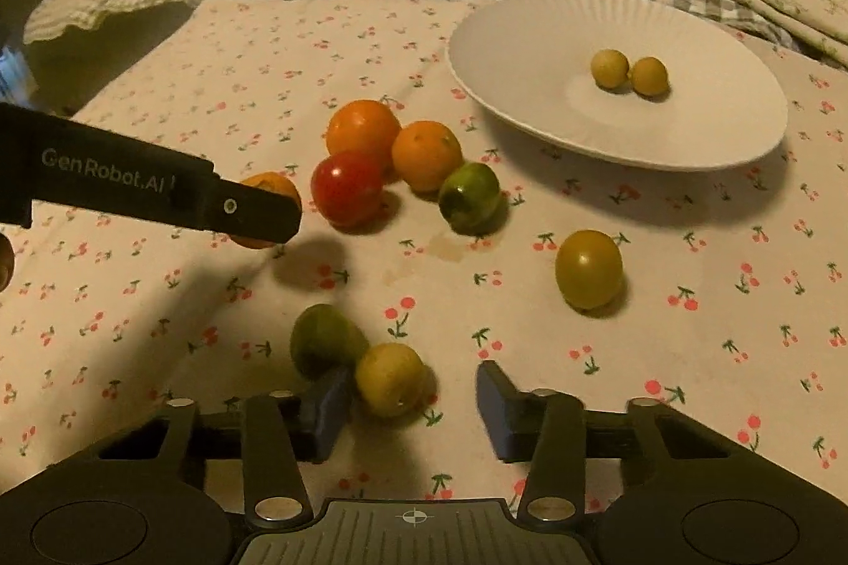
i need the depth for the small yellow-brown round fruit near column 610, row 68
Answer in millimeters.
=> Depth: 263 millimeters.
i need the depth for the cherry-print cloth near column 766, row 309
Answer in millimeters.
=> Depth: 166 millimeters.
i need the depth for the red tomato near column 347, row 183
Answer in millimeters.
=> Depth: 216 millimeters.
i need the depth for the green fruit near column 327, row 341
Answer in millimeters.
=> Depth: 163 millimeters.
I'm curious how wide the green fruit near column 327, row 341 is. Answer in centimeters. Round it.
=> About 3 centimeters, judging by the image.
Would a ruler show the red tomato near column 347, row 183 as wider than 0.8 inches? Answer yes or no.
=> Yes.
